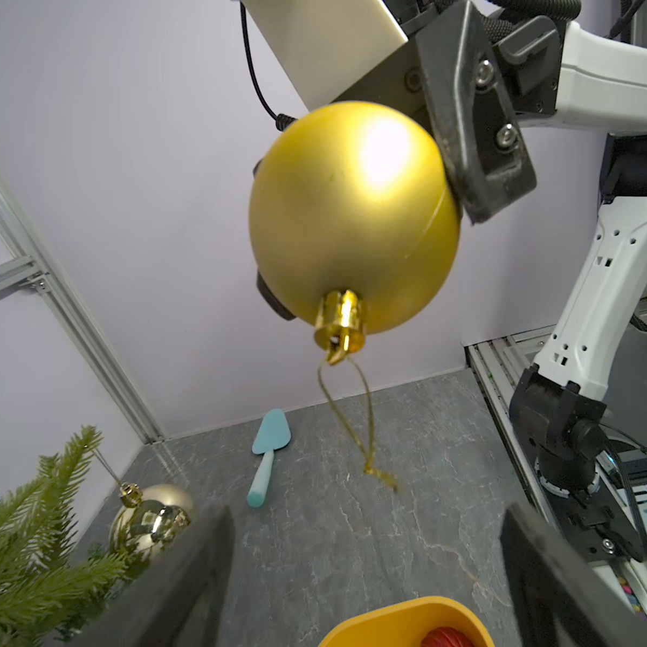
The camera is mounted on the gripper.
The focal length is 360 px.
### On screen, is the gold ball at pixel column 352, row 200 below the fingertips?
No.

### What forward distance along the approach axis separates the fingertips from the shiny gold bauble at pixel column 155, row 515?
11 cm.

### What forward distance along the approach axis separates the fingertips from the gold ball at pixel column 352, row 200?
2 cm.

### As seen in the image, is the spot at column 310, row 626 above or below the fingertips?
Below.

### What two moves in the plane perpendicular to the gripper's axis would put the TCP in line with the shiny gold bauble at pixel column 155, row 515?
Left: 15 cm, down: 15 cm.

